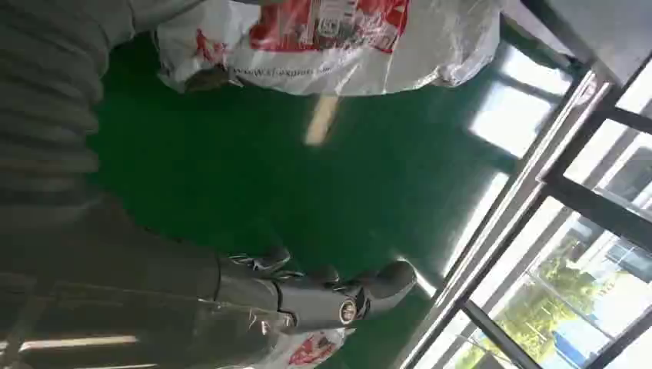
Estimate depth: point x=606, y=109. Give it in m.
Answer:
2.055 m
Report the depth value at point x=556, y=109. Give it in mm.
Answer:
611 mm
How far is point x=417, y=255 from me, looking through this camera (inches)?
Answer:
25.8 in
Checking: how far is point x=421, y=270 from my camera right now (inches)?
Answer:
27.2 in
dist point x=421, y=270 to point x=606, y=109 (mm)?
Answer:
2166 mm
